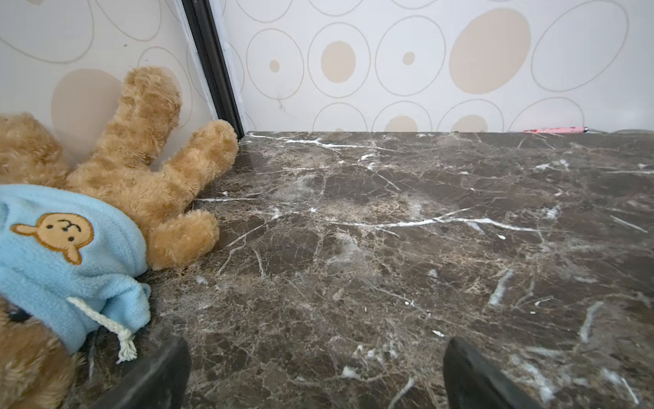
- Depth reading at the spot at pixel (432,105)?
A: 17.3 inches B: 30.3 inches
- A
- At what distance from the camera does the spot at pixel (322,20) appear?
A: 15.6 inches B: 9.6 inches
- A
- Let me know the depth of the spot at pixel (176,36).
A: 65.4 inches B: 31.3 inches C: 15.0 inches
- C
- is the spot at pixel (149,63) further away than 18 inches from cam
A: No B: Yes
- A
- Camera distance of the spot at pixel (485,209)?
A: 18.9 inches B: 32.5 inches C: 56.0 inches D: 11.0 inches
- D
